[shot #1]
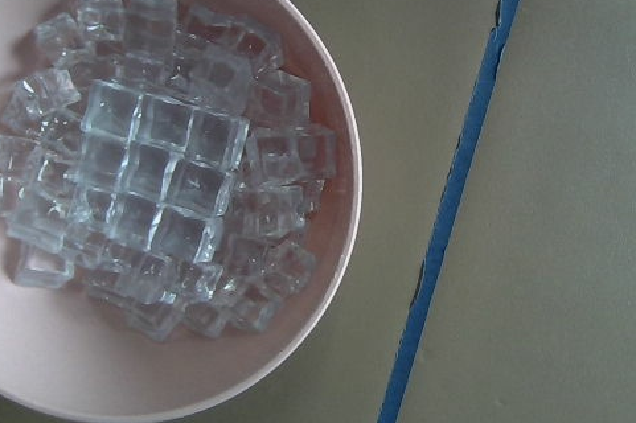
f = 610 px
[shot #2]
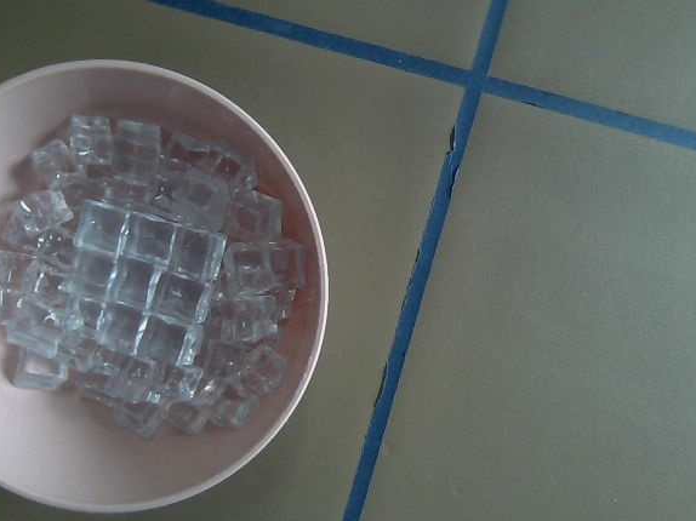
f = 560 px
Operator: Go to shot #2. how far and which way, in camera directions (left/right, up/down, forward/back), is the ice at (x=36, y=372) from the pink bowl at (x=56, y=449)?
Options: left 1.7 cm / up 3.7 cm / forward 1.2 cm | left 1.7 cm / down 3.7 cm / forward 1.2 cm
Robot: left 1.7 cm / up 3.7 cm / forward 1.2 cm
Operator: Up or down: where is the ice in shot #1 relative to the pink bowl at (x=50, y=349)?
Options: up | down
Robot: up
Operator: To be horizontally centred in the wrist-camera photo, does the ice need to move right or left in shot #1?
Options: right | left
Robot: right
